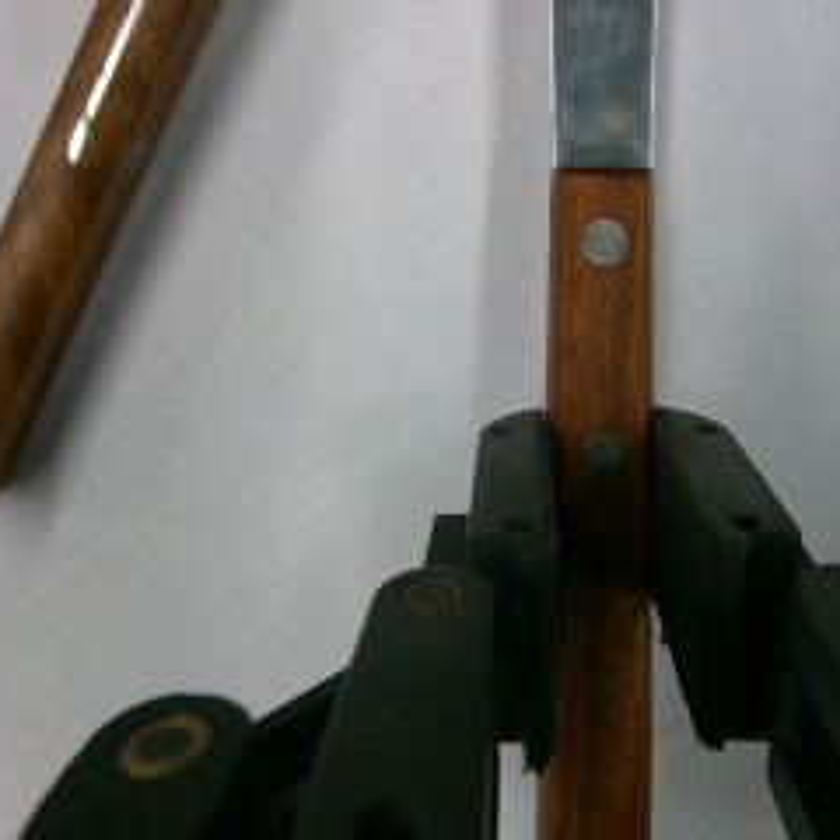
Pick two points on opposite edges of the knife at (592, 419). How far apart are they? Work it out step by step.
Actual size ≈ 1.2 cm
Edge pixels: (547, 419), (648, 420)
Apparent size = √((648 - 547)² + (420 - 419)²) = 101 px
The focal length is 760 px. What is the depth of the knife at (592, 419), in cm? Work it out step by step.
Distance = focal length × actual size / apparent size = 760 × 1.2 / 101 = 9.0 cm
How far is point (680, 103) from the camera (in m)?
0.112
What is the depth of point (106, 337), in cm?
11.8
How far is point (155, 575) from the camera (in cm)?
12.5
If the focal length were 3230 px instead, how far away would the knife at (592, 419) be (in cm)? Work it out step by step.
Distance = focal length × actual size / apparent size = 3230 × 1.2 / 101 = 38.4 cm
